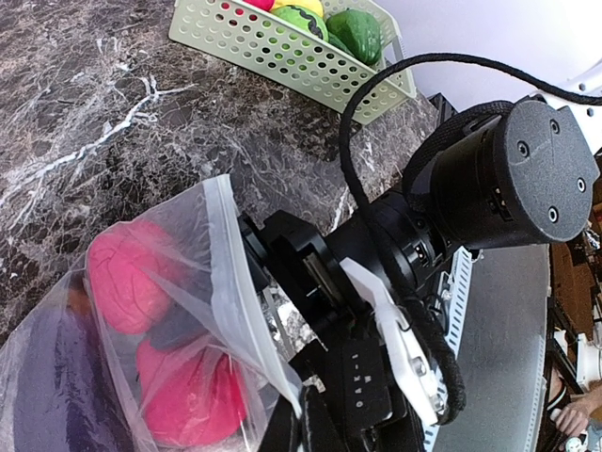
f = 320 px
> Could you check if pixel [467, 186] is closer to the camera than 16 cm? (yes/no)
yes
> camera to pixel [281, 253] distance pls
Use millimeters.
144 mm
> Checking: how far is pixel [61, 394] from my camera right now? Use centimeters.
15.3 cm
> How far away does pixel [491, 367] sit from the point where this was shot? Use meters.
0.396 m
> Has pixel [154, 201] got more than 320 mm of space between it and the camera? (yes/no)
no
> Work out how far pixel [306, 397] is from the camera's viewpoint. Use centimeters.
8.2 cm
